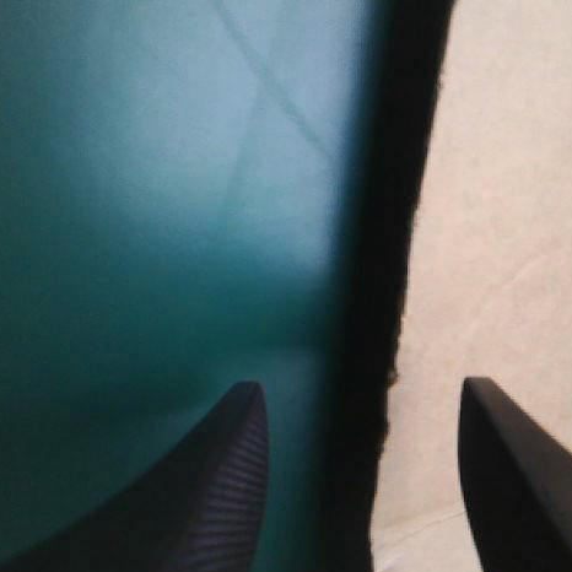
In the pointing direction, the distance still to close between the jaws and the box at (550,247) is two inches.
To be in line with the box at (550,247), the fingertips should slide two inches right.
